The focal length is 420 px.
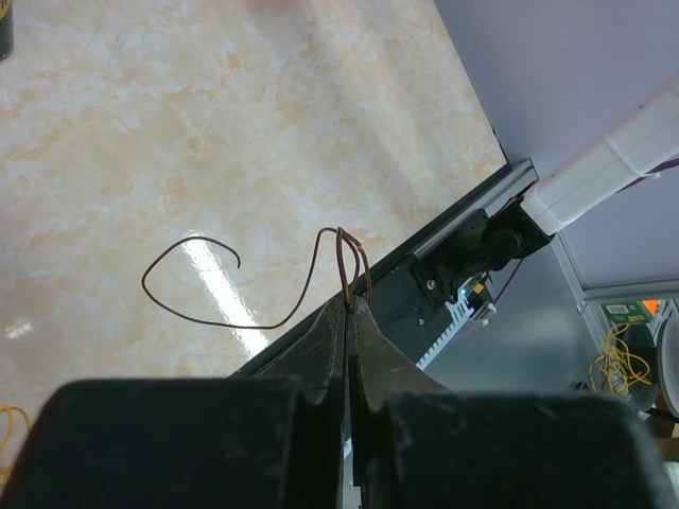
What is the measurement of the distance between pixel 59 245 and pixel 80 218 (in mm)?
26

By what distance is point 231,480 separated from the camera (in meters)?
0.029

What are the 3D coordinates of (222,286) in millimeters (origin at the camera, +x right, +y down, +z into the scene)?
(-117, 30, 395)

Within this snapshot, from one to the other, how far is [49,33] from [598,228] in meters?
0.827

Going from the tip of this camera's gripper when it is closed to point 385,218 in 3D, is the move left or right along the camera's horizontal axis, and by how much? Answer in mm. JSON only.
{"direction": "right", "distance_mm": 52}

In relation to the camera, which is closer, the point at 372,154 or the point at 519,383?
the point at 372,154

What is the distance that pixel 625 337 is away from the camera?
839 millimetres

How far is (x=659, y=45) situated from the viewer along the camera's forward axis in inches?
22.97

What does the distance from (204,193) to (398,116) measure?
315mm

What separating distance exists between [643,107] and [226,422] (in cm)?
45.5

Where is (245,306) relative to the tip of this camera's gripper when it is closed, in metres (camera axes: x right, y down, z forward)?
(-0.098, 0.032, 0.257)

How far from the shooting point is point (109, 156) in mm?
355

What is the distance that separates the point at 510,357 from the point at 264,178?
46.3 centimetres

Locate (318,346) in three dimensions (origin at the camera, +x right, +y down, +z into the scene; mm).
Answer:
(-6, 21, 97)

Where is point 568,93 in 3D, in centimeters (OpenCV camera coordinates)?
(37.5, -27.1, 68.8)

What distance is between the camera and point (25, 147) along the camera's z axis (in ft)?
1.051

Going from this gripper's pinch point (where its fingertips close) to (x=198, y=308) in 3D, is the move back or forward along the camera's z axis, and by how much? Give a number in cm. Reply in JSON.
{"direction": "forward", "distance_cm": 22.9}

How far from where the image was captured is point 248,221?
1.386 feet

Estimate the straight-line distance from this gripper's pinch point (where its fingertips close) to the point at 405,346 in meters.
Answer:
0.381

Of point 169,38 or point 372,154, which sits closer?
point 169,38

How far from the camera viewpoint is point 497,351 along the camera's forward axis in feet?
2.041

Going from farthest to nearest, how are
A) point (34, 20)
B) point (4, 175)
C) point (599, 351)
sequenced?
point (599, 351) > point (34, 20) > point (4, 175)

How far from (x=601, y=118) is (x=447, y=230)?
34.3cm

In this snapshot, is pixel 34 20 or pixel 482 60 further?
pixel 482 60

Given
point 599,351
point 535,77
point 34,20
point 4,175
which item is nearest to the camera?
point 4,175

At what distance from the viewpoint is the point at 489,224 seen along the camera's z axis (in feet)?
1.668

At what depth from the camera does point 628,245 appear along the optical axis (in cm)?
72.7
